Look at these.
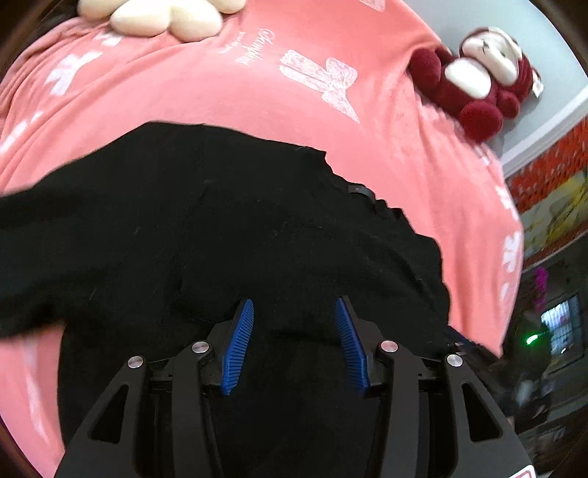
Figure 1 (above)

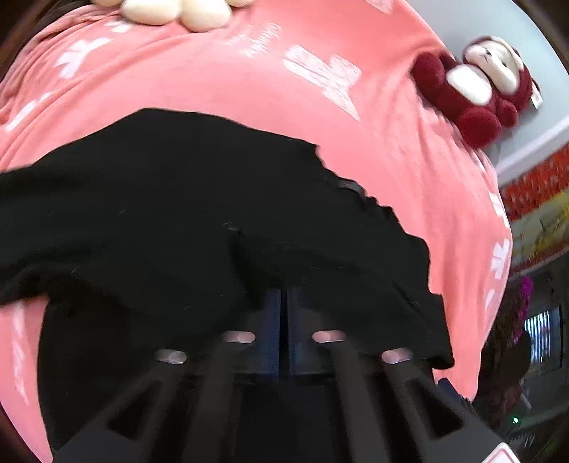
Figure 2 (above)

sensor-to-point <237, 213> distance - 5.9 in
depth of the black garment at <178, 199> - 5.3 in
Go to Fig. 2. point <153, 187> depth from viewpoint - 5.1 in
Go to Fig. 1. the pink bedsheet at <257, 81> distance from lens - 12.2 in
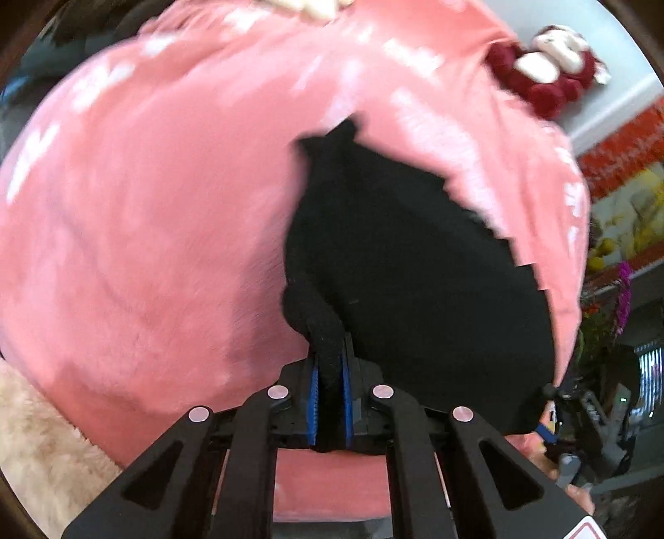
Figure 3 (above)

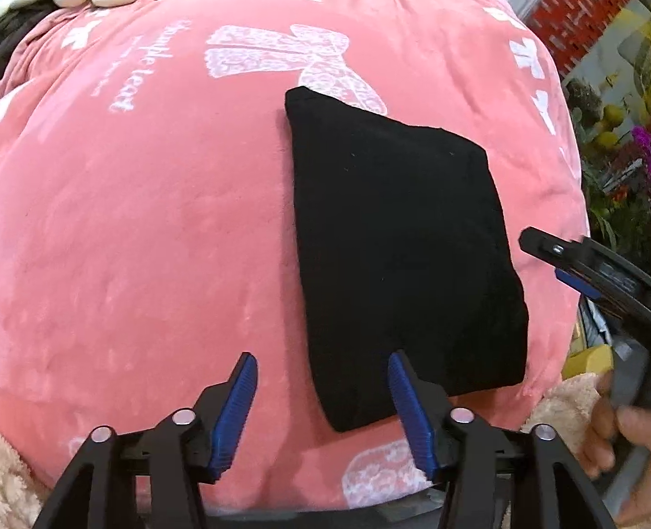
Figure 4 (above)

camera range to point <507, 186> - 14.8 in
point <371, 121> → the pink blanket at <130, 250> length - 9.1 in
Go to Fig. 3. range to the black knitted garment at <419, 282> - 6.8 in
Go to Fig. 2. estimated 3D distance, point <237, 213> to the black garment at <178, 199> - 1.7 in
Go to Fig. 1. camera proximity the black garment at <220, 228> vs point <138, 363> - Point <138, 363>
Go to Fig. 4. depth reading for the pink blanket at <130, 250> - 6.8 in
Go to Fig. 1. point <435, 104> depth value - 23.6 in
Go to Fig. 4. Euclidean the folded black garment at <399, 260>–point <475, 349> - 3.8 in
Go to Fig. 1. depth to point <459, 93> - 19.0 in
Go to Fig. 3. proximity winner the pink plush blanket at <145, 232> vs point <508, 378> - The pink plush blanket at <145, 232>
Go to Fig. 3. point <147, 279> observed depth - 5.0 in
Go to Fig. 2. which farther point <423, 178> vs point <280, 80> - Point <423, 178>
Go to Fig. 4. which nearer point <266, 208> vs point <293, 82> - Point <266, 208>
